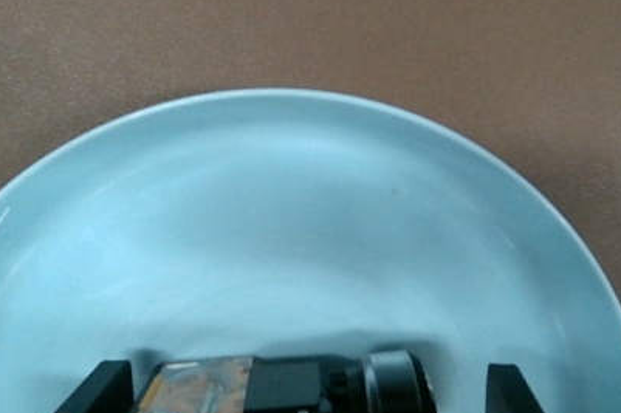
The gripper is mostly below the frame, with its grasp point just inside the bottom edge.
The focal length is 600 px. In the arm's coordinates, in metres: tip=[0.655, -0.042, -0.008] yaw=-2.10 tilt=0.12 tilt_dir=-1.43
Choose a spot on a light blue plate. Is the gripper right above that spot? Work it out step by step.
Light blue plate: at (268, 221)
Spot straight below the gripper: (309, 397)
Offset right in the image ≈ -0.010 m
Offset up in the image ≈ 0.050 m
Image right, in the arm's axes = (cos(yaw), sin(yaw)) = (cos(-2.10), sin(-2.10)) = (-0.505, -0.863)
Image up, in the arm's axes = (-sin(yaw), cos(yaw)) = (0.863, -0.505)
Move = offset right × image right + offset up × image up = -0.010 × (-0.505, -0.863) + 0.050 × (0.863, -0.505) = (0.048, -0.017) m
Goal = tip + move = (0.655, -0.042) + (0.048, -0.017) = (0.703, -0.059) m
Length of the move = √(0.048² + (-0.017)²) = 0.051 m
Lined up (within 0.02 m)? 0.051 ≥ 0.02, so no
